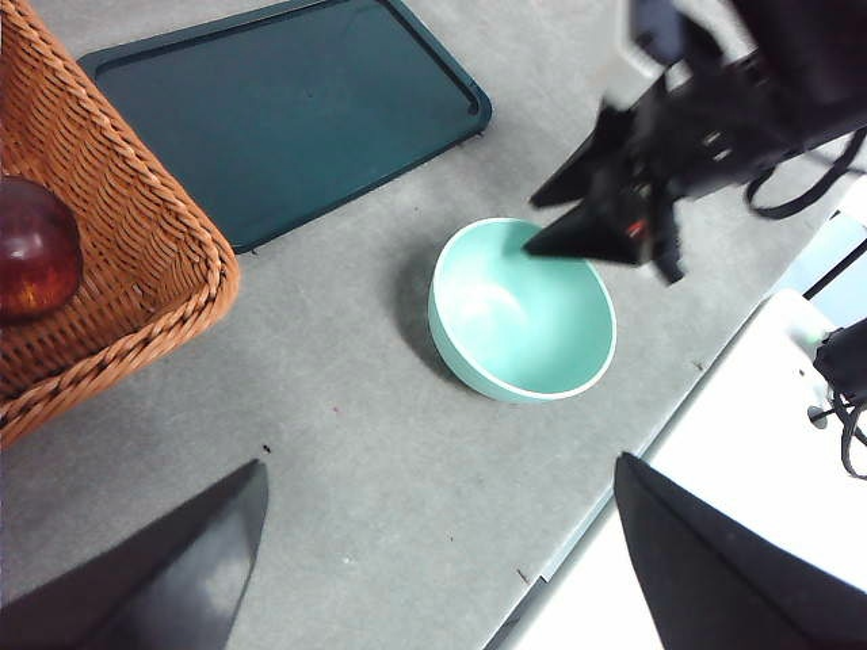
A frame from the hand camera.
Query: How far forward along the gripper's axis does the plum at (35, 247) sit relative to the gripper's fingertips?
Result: The plum at (35, 247): 6.3 in.
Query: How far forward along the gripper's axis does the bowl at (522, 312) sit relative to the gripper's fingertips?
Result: The bowl at (522, 312): 11.9 in.
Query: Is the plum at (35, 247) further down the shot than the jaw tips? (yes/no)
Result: No.
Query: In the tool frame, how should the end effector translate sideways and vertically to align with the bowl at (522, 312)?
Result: Go 2.1 in to the right and 2.8 in down.
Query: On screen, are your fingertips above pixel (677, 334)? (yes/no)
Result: No.
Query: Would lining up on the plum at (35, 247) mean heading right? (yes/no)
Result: no
